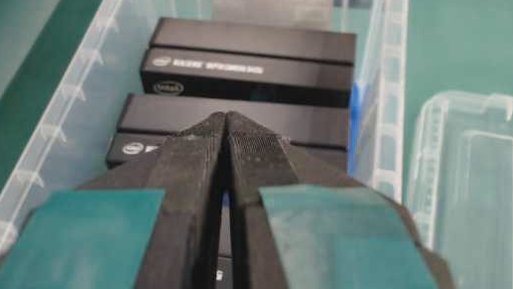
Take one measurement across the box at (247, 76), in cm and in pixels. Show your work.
Real size ≈ 13.7 cm
Opposite edges: (141, 69), (351, 84)
Size in the image = sqrt((351 - 141)^2 + (84 - 69)^2) = 211 px
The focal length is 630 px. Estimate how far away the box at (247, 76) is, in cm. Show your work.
Depth = focal length * real size / size in the image = 630 * 13.7 / 211 = 40.9 cm
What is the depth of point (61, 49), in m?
0.602
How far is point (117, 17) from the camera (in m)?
0.401
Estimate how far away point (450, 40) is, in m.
0.585
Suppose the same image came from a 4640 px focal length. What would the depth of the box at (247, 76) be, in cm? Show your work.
Depth = focal length * real size / size in the image = 4640 * 13.7 / 211 = 301.3 cm
